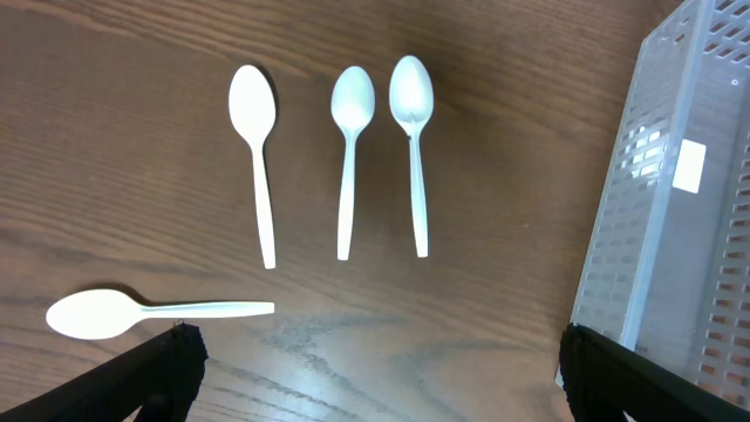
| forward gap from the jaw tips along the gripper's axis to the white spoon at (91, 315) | 161 mm |
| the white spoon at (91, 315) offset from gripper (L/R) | 227 mm left |
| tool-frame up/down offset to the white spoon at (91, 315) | 134 mm down |
